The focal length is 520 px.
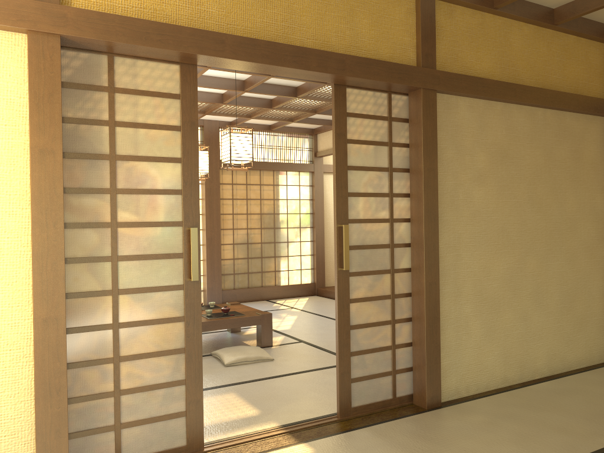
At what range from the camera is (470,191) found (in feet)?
12.9

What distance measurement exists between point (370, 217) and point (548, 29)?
2.37 metres

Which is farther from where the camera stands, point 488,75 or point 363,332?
point 488,75

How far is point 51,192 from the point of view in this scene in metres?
2.49

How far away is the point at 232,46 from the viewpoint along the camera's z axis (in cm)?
291

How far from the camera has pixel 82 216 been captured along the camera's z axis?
2.72 m

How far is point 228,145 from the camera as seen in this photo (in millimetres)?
4603

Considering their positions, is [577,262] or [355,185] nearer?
[355,185]

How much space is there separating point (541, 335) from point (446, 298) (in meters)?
1.13

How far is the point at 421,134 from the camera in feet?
11.9

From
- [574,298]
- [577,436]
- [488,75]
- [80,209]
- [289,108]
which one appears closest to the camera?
[80,209]

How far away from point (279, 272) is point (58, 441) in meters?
6.68

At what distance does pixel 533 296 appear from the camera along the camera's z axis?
168 inches

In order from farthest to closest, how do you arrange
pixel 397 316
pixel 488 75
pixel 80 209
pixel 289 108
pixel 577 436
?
pixel 289 108 → pixel 488 75 → pixel 397 316 → pixel 577 436 → pixel 80 209

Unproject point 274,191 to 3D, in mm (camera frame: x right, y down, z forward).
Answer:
(-476, -599, 9085)

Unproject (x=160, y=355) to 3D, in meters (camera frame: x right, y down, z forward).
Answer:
(-0.79, 0.72, 2.91)

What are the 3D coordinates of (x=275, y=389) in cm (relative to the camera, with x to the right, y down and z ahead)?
(-21, 128, 411)

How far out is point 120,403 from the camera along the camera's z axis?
2.80 m

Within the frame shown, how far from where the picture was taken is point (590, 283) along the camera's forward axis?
465cm

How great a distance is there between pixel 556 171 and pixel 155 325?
3484 millimetres

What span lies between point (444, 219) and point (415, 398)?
4.26ft

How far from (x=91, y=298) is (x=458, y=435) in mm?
2280
